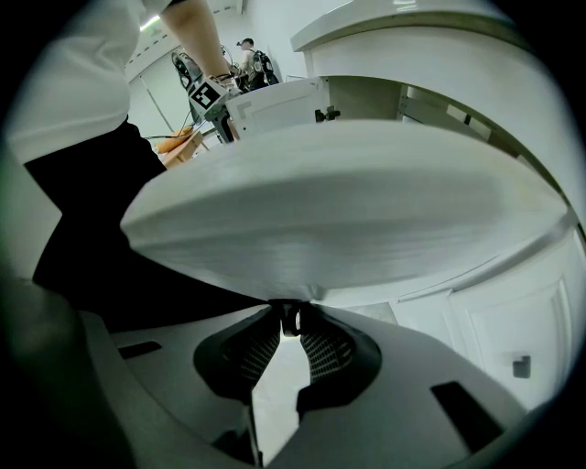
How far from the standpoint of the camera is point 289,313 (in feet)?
0.32

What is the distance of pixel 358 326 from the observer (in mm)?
64

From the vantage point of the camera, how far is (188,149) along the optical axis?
1.05 meters

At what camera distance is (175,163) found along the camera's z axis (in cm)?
98.2

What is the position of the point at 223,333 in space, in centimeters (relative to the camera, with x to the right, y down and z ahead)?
(-3.4, 5.1, 5.9)

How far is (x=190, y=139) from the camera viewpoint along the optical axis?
1.10 meters

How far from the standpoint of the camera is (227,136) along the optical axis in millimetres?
327

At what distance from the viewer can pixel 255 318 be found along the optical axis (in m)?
0.08

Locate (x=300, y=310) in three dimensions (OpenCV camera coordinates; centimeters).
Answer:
(0.8, 5.5, 9.7)

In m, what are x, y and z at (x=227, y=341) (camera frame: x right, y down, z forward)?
(-0.031, 0.051, 0.055)

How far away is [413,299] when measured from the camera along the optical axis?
0.26 m

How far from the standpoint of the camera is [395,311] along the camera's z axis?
0.35 m

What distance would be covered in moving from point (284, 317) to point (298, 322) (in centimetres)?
1.1
